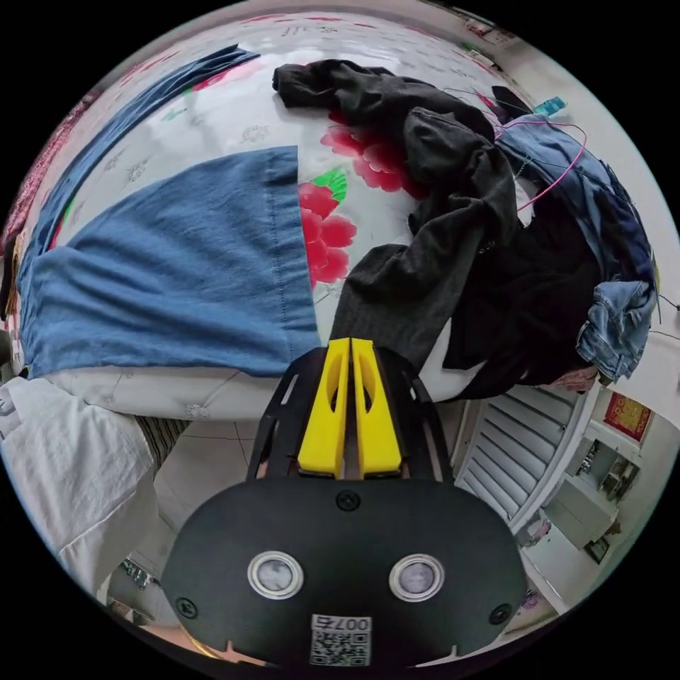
Distance from the surface at (230, 195) to the surface at (367, 306) in millimetres? A rough figure will do. Answer in a sentence. Answer: Between the surface at (367, 306) and the surface at (230, 195), the distance is 151mm.
Distance from the surface at (336, 195) to the surface at (319, 246) in millimetres? A rough figure will do. Answer in a sentence. Answer: Between the surface at (319, 246) and the surface at (336, 195), the distance is 51mm.
Distance from the surface at (318, 234) to the surface at (309, 253) in millimetres? A rough figure will do. Answer in a sentence. Answer: Between the surface at (309, 253) and the surface at (318, 234), the distance is 18mm.
does the surface at (367, 306) exceed 200mm in distance from the camera
Answer yes or no. Answer: no
distance from camera to the surface at (336, 195) in millimetres? A rough figure will do. Answer in a sentence. Answer: The surface at (336, 195) is at a depth of 140mm.
From the camera, how far is the surface at (319, 246) in millimetres? A rough figure will do. Answer in a sentence. Answer: From the lens, the surface at (319, 246) is about 147mm away.
